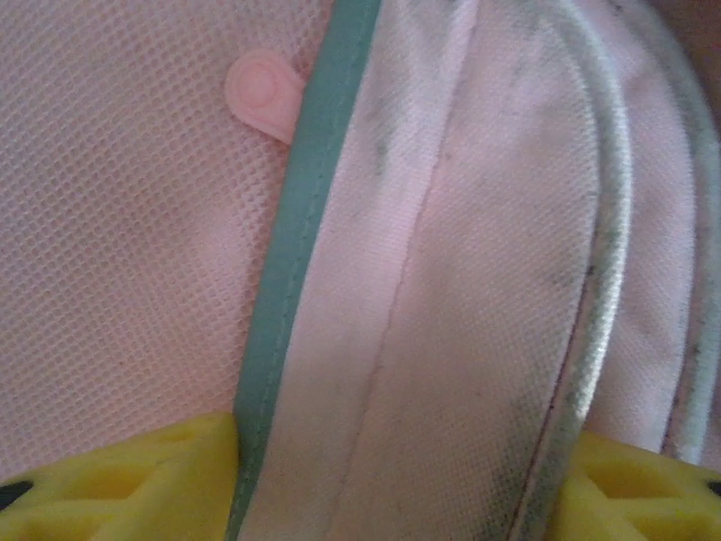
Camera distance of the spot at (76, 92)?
Maybe 8.5 centimetres.

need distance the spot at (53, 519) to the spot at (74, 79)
About 7.6 centimetres.

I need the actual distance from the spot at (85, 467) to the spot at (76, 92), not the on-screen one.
Straight line: 6.8 centimetres.

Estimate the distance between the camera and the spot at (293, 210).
It's roughly 7.8 centimetres from the lens.

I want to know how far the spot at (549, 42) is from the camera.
7.1 centimetres from the camera.

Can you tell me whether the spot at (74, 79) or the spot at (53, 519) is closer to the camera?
That's the spot at (53, 519).

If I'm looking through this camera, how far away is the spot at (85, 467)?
It's about 6.9 centimetres away.

